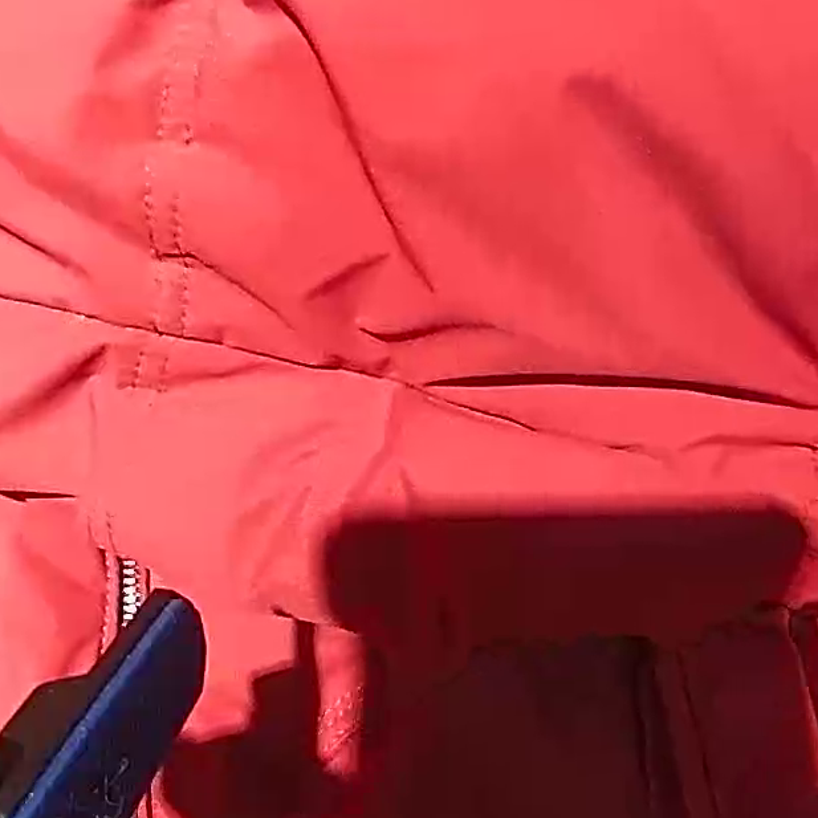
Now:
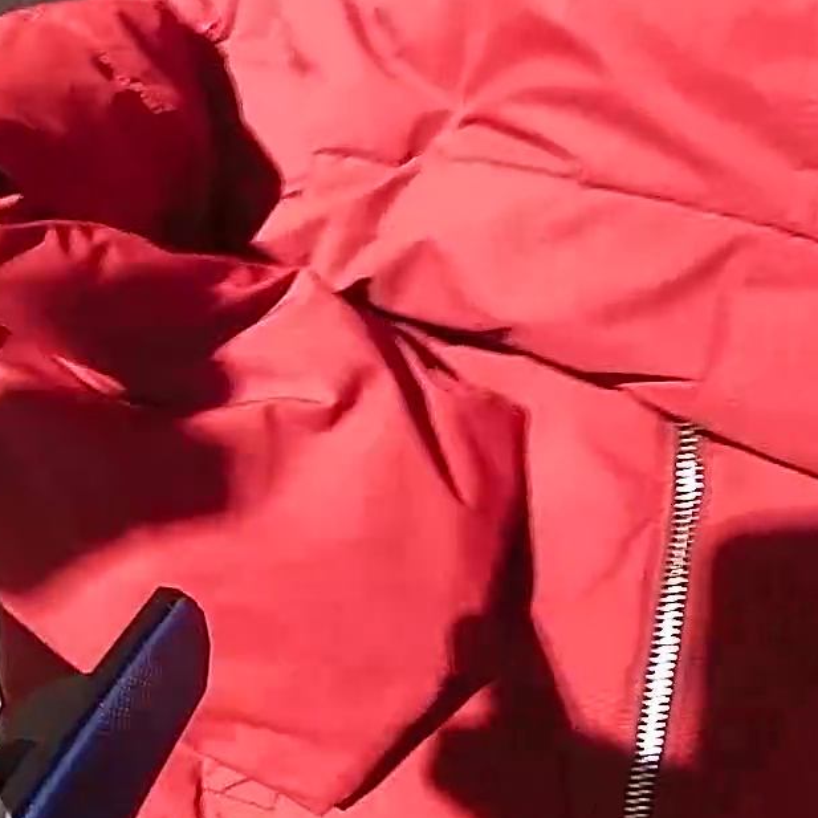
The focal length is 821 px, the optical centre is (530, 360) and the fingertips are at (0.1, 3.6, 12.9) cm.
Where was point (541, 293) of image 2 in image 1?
out of view
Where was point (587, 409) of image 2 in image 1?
[18, 522]
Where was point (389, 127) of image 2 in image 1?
out of view
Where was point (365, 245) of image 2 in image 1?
out of view
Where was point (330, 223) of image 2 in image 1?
out of view
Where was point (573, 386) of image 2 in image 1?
out of view
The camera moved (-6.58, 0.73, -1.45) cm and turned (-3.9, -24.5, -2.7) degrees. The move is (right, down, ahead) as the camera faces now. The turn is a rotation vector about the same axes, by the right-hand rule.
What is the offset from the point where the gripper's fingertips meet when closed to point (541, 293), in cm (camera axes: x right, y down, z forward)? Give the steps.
In image 1: out of view, so can't triangulate
Estimated depth ~ 21.3 cm
Right of the camera = (x - centre x) * depth / focal length = (541 - 530) * 21.3 / 821 = 0.3 cm
Down from the camera = (y - centre y) * depth / focal length = (293 - 360) * 21.3 / 821 = -1.7 cm
From the fingertips = (right, down, depth) - fingertips = (0.3, -1.7, 21.3) - (0.1, 3.6, 12.9) = (0.2, -5.3, 8.4) cm
Between the fingers? no
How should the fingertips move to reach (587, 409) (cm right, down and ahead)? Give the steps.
In image 1: (18, 522)
Lens distortion: too large to triangulate
Estimated depth ~ 22.3 cm
Right of the camera = (x - centre x) * depth / focal length = (587 - 530) * 22.3 / 821 = 1.5 cm
Down from the camera = (y - centre y) * depth / focal length = (409 - 360) * 22.3 / 821 = 1.3 cm
From the fingertips = (right, down, depth) - fingertips = (1.5, 1.3, 22.3) - (0.1, 3.6, 12.9) = (1.4, -2.3, 9.4) cm
Between the fingers? no
